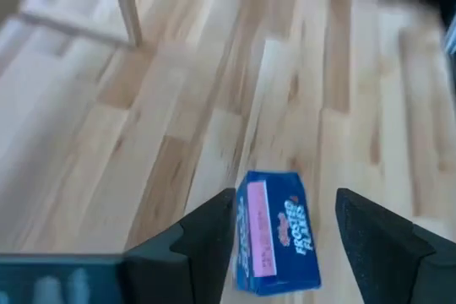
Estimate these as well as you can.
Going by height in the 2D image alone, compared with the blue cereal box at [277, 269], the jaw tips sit higher.
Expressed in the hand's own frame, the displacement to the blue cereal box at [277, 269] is 0.004 m left, 0.058 m down and 0.026 m forward.
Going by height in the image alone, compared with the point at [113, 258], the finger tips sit higher.
